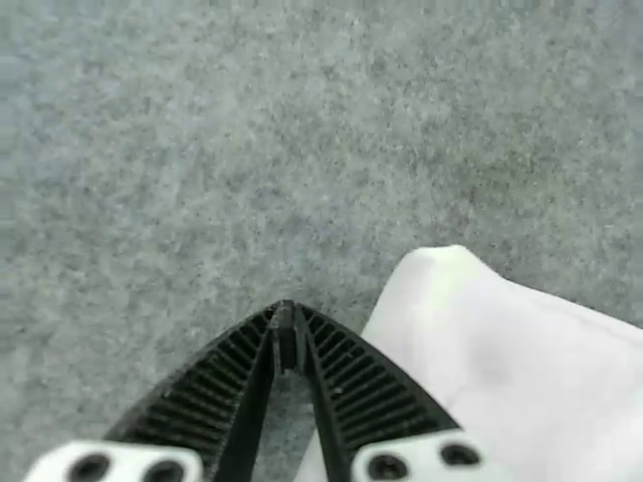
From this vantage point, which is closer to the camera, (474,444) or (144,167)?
(474,444)

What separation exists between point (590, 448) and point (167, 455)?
0.418ft

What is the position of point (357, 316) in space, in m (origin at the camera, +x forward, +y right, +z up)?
(0.136, 0.014, -0.024)

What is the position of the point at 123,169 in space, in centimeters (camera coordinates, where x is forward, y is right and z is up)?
(12.8, -5.3, 1.9)

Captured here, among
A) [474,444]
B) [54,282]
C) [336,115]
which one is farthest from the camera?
[336,115]

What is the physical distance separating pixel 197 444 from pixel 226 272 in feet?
0.187

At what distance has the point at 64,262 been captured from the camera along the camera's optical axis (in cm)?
12.2

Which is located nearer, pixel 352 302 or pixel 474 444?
pixel 474 444

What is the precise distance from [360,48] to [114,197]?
0.288ft

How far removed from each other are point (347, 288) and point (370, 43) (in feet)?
0.258

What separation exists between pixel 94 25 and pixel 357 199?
91mm

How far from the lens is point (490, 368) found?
0.135 m

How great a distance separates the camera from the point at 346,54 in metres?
0.145

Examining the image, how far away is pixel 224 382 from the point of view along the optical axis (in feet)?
0.321

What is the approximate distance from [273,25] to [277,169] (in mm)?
45

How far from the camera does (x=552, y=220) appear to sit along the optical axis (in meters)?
0.152

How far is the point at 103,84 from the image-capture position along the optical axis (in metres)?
0.130

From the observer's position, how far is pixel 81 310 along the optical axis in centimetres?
12.2

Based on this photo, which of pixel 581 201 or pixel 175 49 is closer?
pixel 175 49

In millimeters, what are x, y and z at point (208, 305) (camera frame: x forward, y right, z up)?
(128, -29, -19)

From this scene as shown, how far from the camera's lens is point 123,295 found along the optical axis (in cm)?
12.4

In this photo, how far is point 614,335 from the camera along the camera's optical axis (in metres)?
0.143

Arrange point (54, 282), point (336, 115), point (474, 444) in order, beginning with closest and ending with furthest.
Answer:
point (474, 444) → point (54, 282) → point (336, 115)
